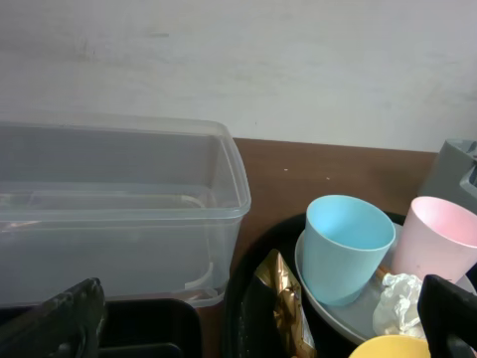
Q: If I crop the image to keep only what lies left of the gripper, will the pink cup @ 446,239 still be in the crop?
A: no
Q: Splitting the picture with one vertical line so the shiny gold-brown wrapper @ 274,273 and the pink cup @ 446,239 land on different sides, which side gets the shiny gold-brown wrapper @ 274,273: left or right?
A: left
